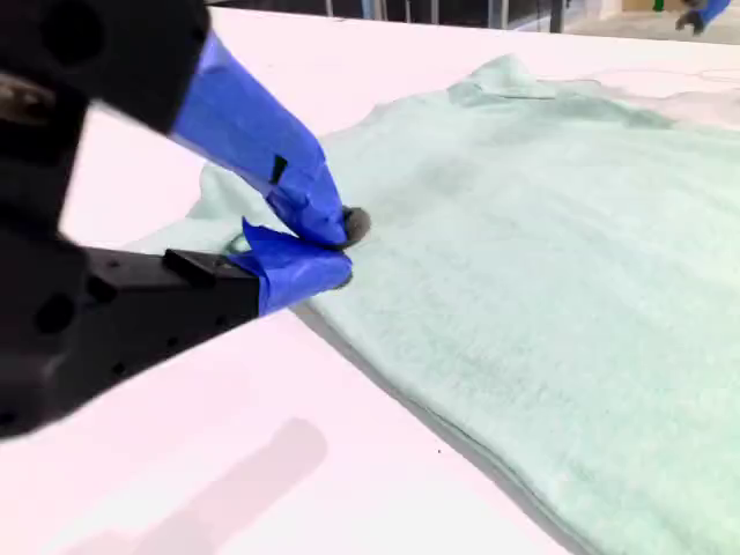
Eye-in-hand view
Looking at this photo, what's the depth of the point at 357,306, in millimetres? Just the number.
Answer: 166
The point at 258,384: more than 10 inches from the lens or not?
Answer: no
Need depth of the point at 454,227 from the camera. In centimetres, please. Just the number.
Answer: 20.2
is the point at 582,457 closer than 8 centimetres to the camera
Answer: no
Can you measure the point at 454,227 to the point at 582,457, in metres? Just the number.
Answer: 0.112
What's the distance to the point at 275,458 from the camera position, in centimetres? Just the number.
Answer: 12.1
